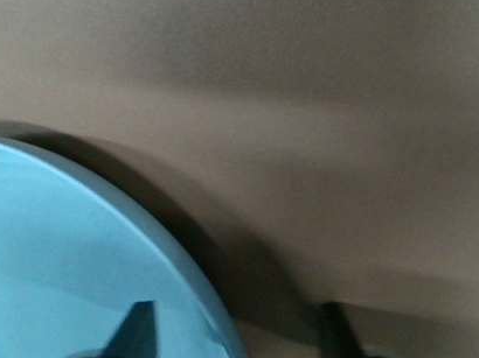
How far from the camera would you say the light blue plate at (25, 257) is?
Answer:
192 mm
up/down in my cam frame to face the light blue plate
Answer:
Up
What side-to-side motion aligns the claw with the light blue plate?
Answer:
Left: 93 mm
